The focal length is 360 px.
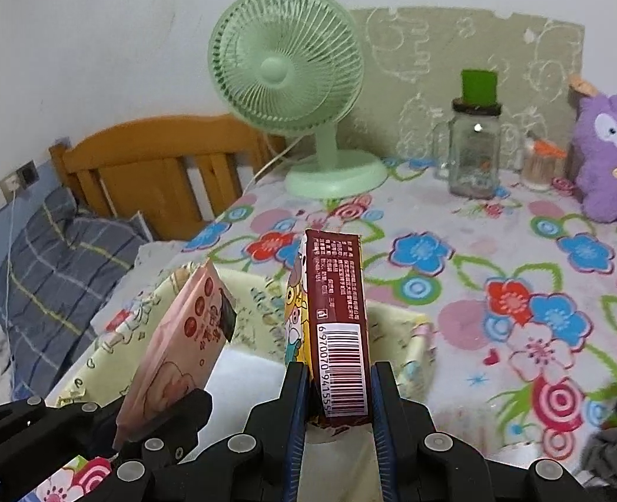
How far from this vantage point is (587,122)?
398 millimetres

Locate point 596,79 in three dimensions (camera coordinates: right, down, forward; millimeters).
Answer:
(454, -294, 400)

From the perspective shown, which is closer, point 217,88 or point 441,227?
point 441,227

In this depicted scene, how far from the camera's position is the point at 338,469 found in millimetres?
211

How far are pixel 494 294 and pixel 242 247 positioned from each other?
31.4 cm

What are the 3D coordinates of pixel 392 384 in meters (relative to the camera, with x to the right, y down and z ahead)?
(0.025, 0.039, 0.100)

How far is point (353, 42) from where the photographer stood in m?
0.384

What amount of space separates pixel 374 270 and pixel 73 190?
1.210 metres

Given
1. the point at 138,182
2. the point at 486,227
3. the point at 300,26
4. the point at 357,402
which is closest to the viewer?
the point at 357,402

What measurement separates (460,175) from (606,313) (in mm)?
276

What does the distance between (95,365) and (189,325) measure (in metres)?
0.124

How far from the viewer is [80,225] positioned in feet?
3.220

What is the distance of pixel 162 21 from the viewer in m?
0.658

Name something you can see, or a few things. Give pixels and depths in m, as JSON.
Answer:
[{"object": "fabric box", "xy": [416, 344], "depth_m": 0.181}, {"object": "purple plush bunny", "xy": [613, 161], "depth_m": 0.364}, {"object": "cartoon-printed tissue pack", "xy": [337, 326], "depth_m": 0.115}]

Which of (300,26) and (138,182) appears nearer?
(300,26)

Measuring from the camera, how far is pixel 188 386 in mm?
143

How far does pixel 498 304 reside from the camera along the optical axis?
0.314 metres

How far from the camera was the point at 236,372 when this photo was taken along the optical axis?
0.293m
